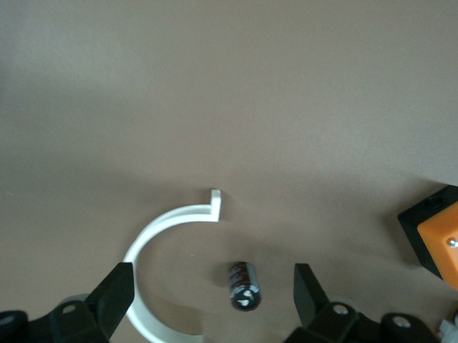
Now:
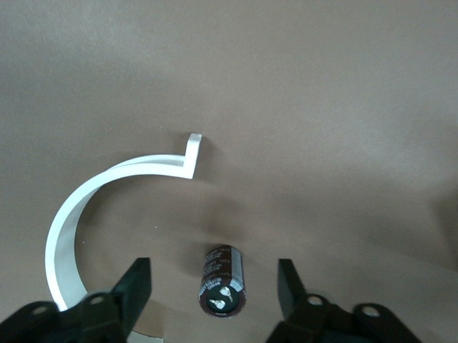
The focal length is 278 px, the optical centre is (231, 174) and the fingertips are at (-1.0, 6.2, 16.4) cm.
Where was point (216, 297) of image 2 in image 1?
[242, 298]
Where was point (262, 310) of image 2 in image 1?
[271, 305]
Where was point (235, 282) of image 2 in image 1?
[252, 287]
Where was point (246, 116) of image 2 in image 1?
[249, 173]
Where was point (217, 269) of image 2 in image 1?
[240, 279]
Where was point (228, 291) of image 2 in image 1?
[250, 293]
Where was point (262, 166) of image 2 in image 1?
[262, 205]
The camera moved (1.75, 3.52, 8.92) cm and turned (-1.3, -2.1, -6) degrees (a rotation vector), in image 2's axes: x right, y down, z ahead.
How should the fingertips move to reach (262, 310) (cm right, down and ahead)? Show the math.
In image 1: (271, 305)
Lens distortion: small
Corrected for the turn = (271, 305) rotated by (1.3, 2.1, 6) degrees = (267, 302)
Parallax in y = 302 - 310 = -8 px, too small to triangulate
Depth by eye ~ 22.2 cm
Right of the camera = (x - centre x) * depth / focal length = (262 - 231) * 22.2 / 278 = 2.5 cm
Down from the camera = (y - centre y) * depth / focal length = (310 - 174) * 22.2 / 278 = 10.9 cm
Offset = (right, down, depth) - fingertips = (2.5, 10.9, 22.2) - (-1.0, 6.2, 16.4) = (3.5, 4.7, 5.8) cm
If I closed now, would that point be between the fingertips? no
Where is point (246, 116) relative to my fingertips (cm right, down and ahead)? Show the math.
In image 1: (249, 173)
Lens distortion: small
Corrected for the turn = (249, 173) rotated by (1.3, 2.1, 6) degrees = (260, 169)
Parallax in y = 169 - 116 = 53 px
Pixels from centre = 169 - 174 = -5 px
Depth = (focal length * move down - pixels from centre * move ahead) / parallax = (278 * 3.52 - (-5) * 8.92) / 53 = (978.56 - (-44.6)) / 53 = 1023.16 / 53 = 19.3 cm
Right of the camera = (x - centre x) * depth / focal length = (246 - 231) * 19.3 / 278 = 1.0 cm
Down from the camera = (y - centre y) * depth / focal length = (116 - 174) * 19.3 / 278 = -4.0 cm
Offset = (right, down, depth) - fingertips = (1.0, -4.0, 19.3) - (-1.0, 6.2, 16.4) = (2.0, -10.2, 2.9) cm
If I closed now, would that point be between the fingertips? no
